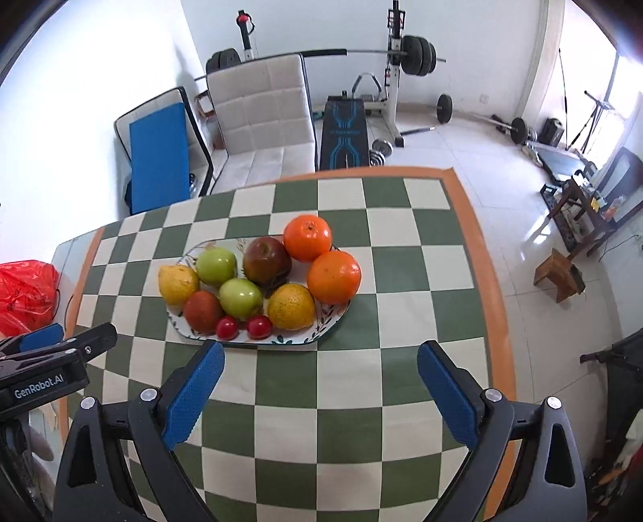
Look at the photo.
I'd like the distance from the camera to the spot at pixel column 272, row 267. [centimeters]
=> ~30 centimeters.
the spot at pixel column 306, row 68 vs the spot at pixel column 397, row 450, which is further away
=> The spot at pixel column 306, row 68.
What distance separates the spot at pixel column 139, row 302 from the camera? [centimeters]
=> ~36 centimeters.
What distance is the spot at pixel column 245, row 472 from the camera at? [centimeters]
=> ~23 centimeters.
